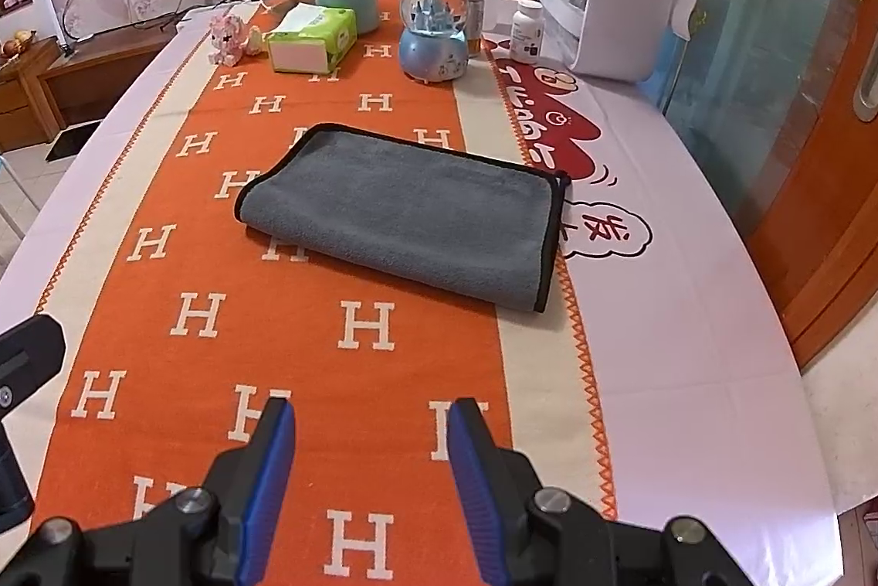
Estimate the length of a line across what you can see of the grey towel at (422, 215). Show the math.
Physical span ≈ 30.3 cm
Endpoints: (256, 179), (557, 245)
Span in the image = sqrt((557 - 256)^2 + (245 - 179)^2) = 308 px
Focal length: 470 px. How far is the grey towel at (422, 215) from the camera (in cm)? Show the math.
Depth = focal length * physical span / span in the image = 470 * 30.3 / 308 = 46.2 cm
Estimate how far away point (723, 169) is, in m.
0.567
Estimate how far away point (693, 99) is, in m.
0.681
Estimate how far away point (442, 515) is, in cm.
29.0
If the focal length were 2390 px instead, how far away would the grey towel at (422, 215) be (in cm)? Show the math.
Depth = focal length * physical span / span in the image = 2390 * 30.3 / 308 = 235.1 cm
